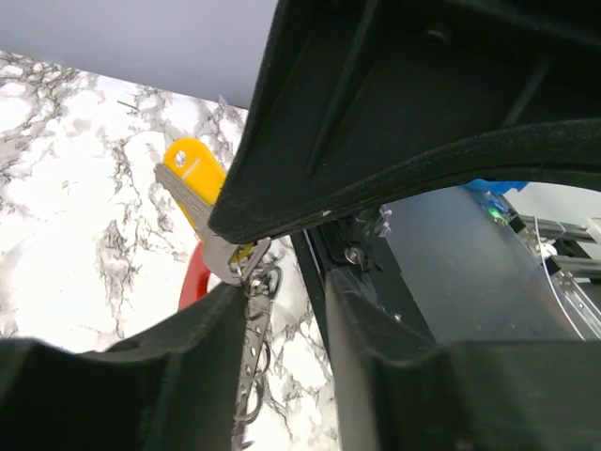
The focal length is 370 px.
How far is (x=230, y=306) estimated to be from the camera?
107 millimetres

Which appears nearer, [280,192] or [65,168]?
[280,192]

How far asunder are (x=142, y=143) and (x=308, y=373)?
0.360 metres

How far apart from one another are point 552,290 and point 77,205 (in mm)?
767

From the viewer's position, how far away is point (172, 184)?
127 mm

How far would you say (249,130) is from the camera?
10.6 cm

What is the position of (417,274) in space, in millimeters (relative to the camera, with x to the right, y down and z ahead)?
(167, 66, 537)

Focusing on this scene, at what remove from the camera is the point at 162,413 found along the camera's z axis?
5.8 centimetres

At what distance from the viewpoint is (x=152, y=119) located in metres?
0.530

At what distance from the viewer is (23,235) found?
335 mm

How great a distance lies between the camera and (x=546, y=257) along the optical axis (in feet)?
2.367

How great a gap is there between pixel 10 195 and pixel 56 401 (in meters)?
0.414

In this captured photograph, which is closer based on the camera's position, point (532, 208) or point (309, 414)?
point (309, 414)

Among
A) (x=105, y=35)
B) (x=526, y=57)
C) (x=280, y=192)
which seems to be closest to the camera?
(x=526, y=57)

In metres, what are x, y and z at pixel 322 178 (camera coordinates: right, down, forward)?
(0.005, -0.014, 0.100)

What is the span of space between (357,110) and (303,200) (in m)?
0.028

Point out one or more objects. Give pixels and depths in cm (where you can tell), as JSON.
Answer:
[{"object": "keys", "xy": [252, 318]}, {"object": "yellow-headed key", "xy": [195, 174], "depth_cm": 12.6}, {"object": "silvery key", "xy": [249, 376]}]

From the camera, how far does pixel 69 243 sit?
34.8cm
